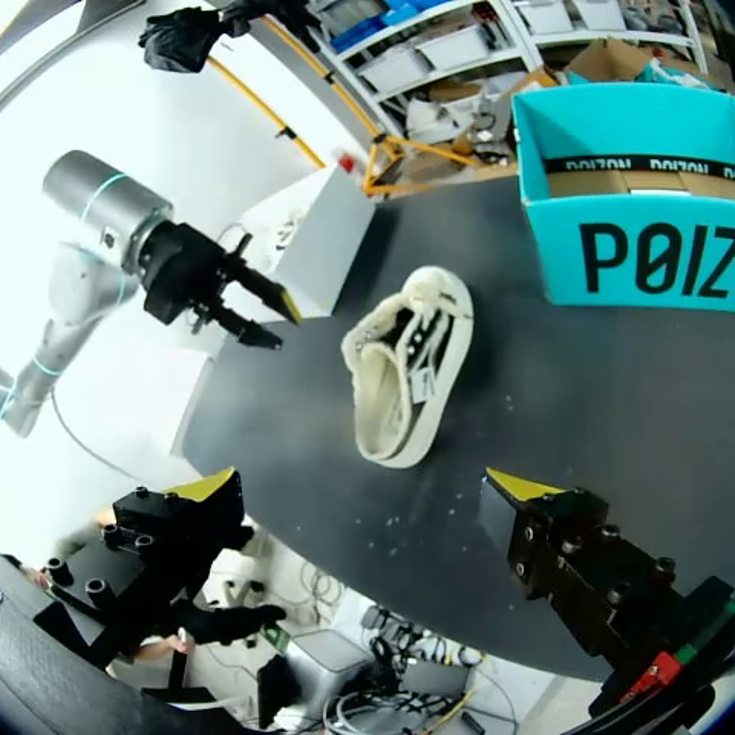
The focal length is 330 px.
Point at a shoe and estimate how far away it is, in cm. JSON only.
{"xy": [411, 359], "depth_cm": 33.0}
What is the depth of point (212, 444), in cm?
64.7
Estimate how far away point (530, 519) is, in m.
0.07
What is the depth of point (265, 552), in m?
1.43
